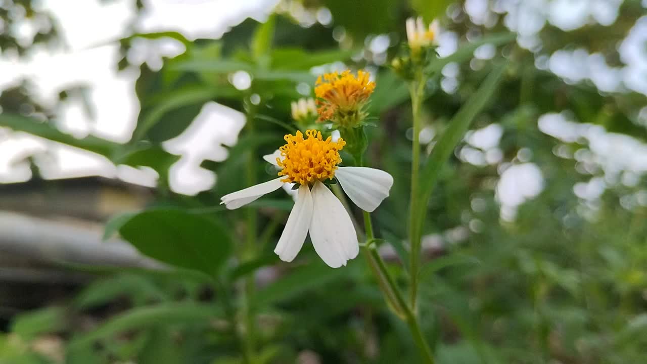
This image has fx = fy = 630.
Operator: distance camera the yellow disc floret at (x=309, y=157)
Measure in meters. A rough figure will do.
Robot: Close to 0.09 m.
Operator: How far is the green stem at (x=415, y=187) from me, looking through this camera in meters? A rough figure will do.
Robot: Its depth is about 0.10 m.
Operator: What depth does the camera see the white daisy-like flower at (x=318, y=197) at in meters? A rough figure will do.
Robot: It's roughly 0.09 m from the lens.
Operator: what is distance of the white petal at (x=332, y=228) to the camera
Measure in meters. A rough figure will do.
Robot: The depth is 0.08 m.
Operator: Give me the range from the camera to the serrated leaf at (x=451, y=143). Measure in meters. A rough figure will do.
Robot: Somewhere near 0.10 m.
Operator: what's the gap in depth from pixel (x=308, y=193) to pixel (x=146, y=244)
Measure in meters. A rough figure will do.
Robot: Pixel (x=146, y=244) sits 0.03 m further back.
